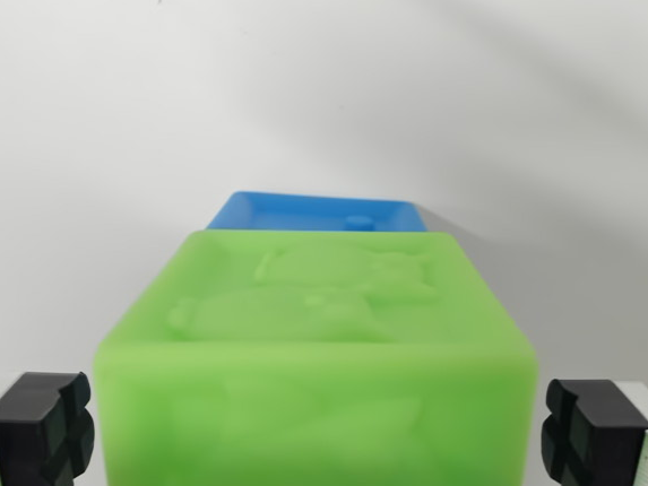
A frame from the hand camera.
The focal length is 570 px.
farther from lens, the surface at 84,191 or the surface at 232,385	The surface at 84,191.
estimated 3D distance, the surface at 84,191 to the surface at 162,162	2.5 cm.
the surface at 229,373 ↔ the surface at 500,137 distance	11.7 cm.
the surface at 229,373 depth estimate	7.1 cm.
